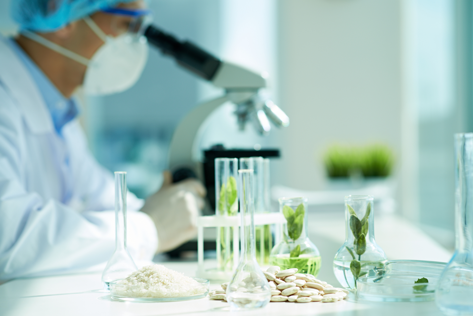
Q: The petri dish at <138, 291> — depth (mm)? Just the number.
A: 676
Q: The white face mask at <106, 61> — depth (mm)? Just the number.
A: 1262
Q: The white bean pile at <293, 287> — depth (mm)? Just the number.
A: 669
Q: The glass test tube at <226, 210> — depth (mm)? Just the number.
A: 783
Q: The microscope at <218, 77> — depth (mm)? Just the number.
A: 1040
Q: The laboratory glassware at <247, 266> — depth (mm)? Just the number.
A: 635
